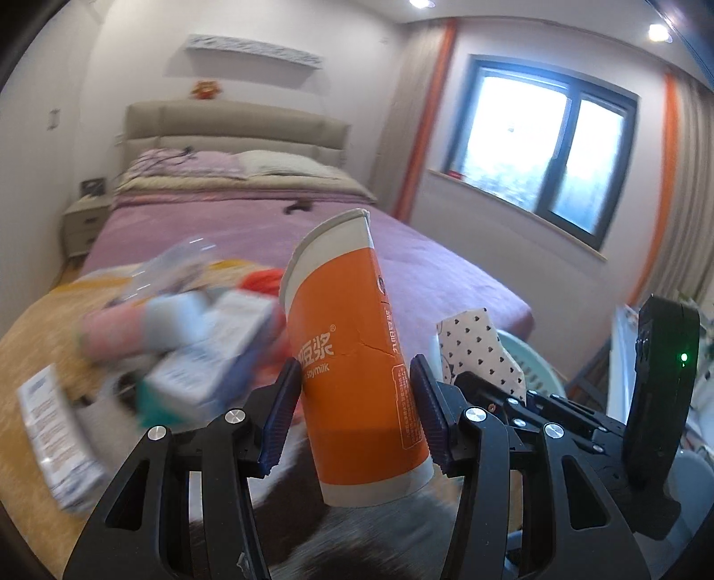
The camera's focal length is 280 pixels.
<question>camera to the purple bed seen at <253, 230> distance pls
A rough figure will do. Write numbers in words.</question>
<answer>Three feet</answer>
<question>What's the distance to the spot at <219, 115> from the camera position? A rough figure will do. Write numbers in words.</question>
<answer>Five feet</answer>
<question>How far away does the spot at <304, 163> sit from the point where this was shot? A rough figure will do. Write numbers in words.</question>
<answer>Six feet</answer>
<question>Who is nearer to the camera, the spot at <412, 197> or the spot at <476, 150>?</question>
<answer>The spot at <476, 150></answer>
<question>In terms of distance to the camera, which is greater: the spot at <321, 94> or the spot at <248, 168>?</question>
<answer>The spot at <321, 94></answer>
